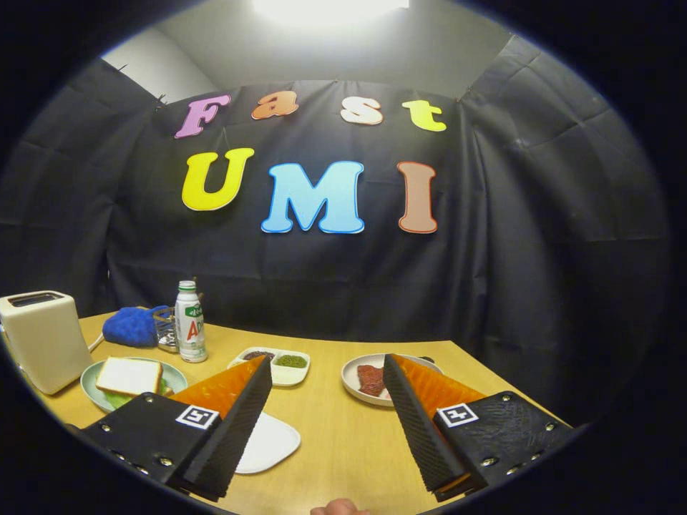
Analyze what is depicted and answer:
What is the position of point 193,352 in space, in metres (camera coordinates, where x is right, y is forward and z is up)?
(-0.332, 0.403, -0.240)

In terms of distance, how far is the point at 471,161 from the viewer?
0.82 m

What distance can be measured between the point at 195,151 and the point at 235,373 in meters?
1.14

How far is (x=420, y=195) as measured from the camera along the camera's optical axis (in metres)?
0.82

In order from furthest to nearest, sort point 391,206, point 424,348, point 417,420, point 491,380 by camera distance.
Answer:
point 391,206, point 424,348, point 491,380, point 417,420

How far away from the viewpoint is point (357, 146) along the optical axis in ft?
2.73

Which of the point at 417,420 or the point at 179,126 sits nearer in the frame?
the point at 417,420

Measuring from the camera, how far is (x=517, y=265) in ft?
2.34

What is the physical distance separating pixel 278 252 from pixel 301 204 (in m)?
0.21

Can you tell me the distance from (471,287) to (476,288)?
0.03 metres

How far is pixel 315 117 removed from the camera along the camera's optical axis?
33.43 inches

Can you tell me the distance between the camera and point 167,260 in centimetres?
76.1

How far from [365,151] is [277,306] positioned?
74.1 centimetres

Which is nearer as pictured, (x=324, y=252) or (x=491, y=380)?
(x=491, y=380)

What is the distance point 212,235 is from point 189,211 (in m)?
0.18

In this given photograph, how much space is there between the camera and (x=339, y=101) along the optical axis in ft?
2.82

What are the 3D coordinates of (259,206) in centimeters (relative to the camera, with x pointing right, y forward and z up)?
(-30.2, 79.5, 21.6)

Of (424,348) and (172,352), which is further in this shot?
(424,348)

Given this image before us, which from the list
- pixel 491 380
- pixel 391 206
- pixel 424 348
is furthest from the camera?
pixel 391 206

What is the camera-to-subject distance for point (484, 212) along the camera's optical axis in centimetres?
79.2

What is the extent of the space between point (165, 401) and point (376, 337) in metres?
0.78

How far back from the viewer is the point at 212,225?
783mm

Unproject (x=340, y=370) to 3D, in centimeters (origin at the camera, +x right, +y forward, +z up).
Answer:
(-0.4, 46.3, -28.7)
